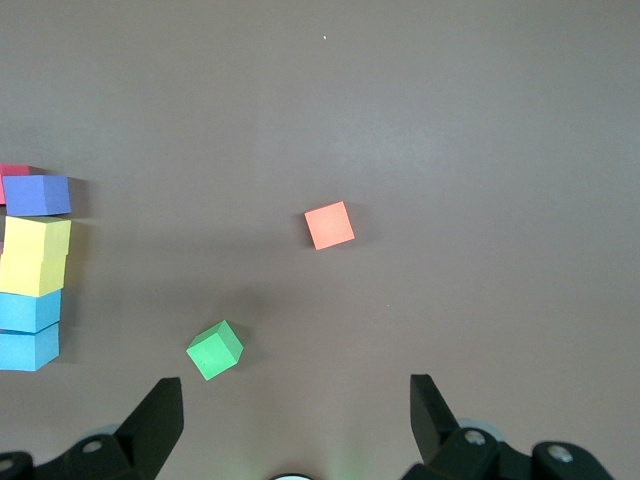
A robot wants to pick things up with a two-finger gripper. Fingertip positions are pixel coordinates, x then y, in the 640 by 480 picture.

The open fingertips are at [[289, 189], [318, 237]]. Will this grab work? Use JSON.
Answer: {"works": false, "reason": "finger_hits_object"}

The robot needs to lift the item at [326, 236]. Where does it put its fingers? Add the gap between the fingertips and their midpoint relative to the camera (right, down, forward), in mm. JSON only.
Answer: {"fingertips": [[305, 231], [353, 216]], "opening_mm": 81, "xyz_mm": [11, -28, 625]}

